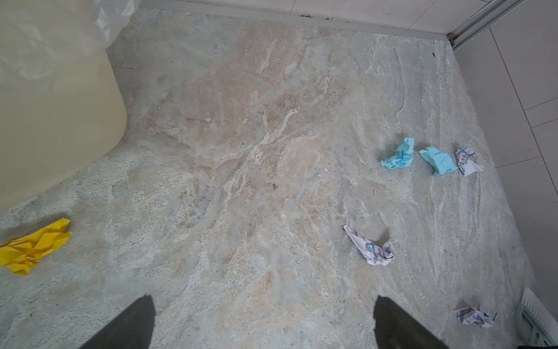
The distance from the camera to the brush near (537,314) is 470 millimetres.
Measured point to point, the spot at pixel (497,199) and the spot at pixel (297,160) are 451 millimetres apart.
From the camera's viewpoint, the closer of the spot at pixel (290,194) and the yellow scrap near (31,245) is the yellow scrap near (31,245).
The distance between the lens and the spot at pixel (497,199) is 510 millimetres.
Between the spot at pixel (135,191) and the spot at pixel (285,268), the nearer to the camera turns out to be the spot at pixel (135,191).
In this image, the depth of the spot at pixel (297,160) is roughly 361 millimetres.
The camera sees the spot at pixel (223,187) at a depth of 310 millimetres.
